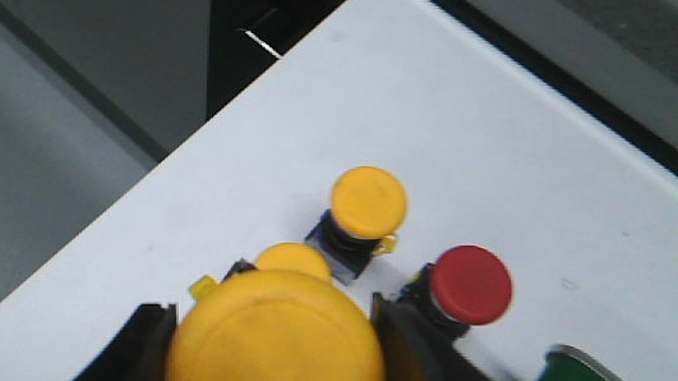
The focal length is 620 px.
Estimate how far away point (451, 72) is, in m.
0.432
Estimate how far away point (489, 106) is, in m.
0.423
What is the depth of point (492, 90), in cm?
42.9
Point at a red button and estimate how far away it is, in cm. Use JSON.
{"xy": [471, 288], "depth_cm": 28.5}
